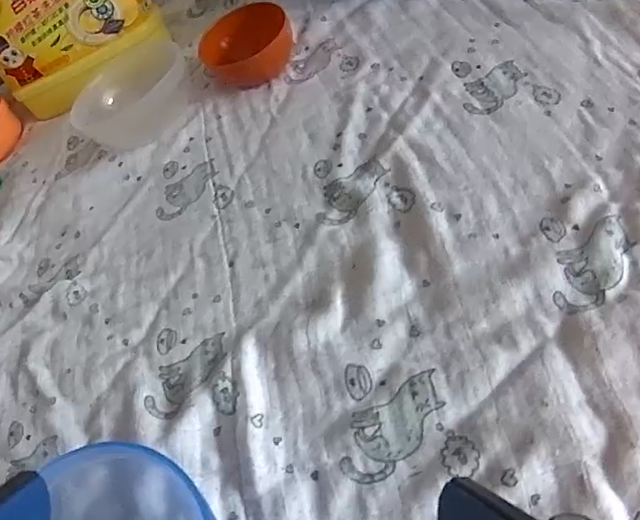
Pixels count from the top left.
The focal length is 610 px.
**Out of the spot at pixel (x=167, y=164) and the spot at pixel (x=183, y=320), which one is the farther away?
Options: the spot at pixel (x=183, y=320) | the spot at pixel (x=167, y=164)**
the spot at pixel (x=167, y=164)

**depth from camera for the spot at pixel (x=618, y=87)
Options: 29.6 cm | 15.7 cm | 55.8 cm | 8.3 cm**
29.6 cm

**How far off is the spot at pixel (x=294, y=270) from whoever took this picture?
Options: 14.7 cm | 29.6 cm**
29.6 cm

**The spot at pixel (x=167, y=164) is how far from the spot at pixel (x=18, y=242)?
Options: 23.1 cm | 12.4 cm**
12.4 cm

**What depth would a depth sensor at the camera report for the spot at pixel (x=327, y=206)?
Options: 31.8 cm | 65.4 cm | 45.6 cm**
31.8 cm

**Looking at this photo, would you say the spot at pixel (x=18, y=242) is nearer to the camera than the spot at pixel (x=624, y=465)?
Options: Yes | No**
No

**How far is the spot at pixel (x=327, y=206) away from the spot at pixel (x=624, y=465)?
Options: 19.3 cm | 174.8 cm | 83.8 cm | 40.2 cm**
19.3 cm

